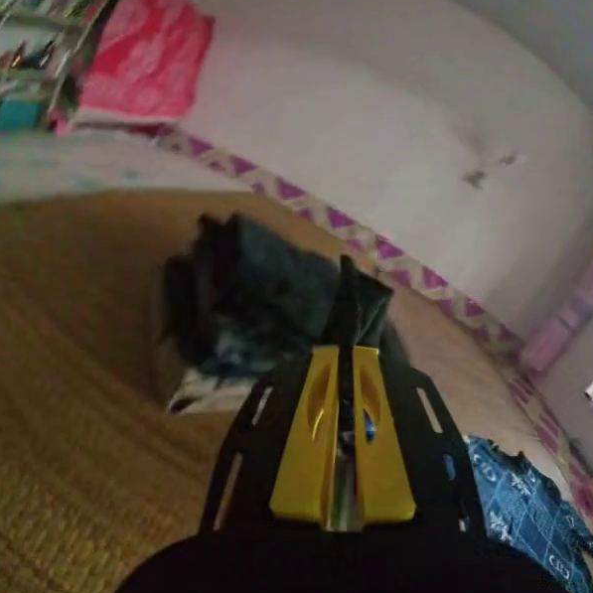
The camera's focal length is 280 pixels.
depth of pixel x=313, y=300: 46.2 centimeters
more distant of pixel x=236, y=324 / pixel x=461, y=413: pixel x=461, y=413
pixel x=486, y=465 z-depth: 61.6 centimeters
pixel x=272, y=306 camera range: 43.1 centimeters
measured distance pixel x=236, y=324 to pixel x=313, y=300: 12.8 centimeters
pixel x=265, y=325 camera depth: 42.9 centimeters
